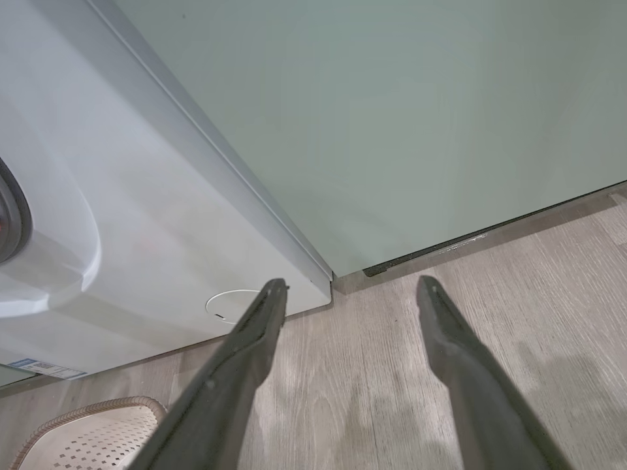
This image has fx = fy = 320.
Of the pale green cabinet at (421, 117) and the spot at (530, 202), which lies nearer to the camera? the pale green cabinet at (421, 117)
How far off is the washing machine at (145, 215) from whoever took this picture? 0.326m
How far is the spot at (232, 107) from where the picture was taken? 0.248m
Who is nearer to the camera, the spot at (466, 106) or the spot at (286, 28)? the spot at (286, 28)
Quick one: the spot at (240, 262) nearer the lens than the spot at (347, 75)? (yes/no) no
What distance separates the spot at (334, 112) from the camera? 0.255m
